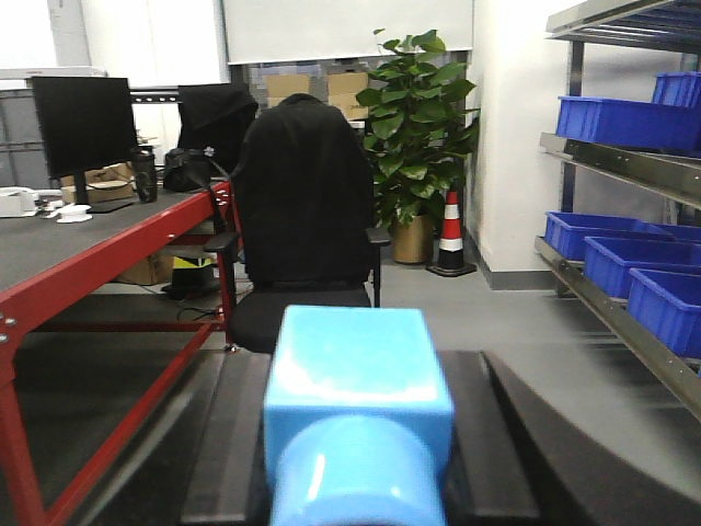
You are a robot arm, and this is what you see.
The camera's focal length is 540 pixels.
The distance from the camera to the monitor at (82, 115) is 6.0 feet.
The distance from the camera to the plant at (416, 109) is 10.3 feet.
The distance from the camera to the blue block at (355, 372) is 0.3 feet.
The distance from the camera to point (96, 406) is 6.8 feet.
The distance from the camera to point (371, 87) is 11.4 feet.
